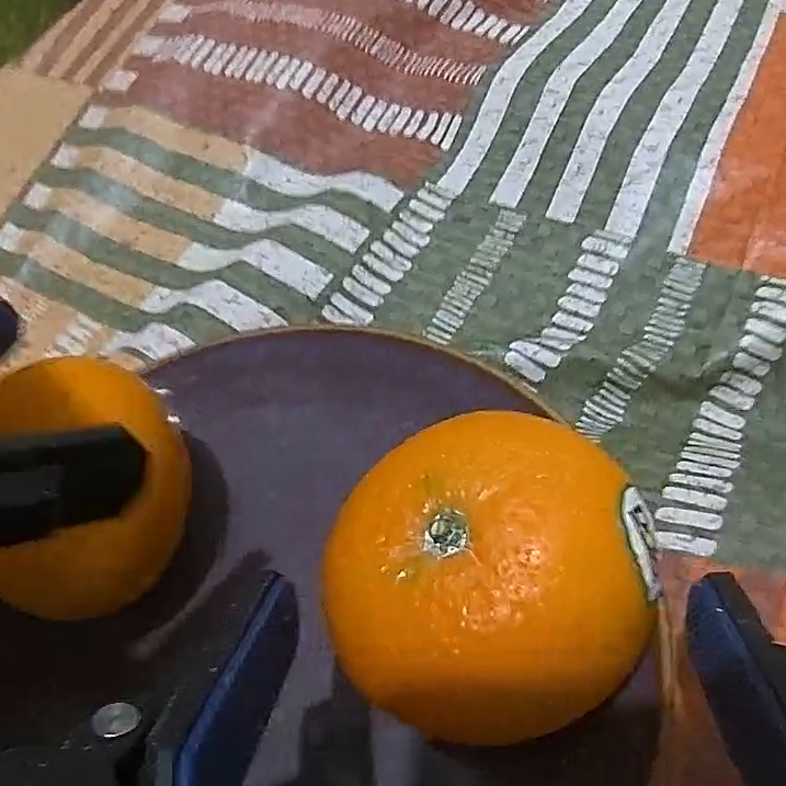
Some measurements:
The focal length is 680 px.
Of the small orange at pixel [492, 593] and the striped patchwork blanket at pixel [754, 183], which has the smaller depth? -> the small orange
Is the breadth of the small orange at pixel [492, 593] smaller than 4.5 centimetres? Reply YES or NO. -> NO
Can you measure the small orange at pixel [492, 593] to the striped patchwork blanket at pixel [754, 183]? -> Approximately 19.0 centimetres.
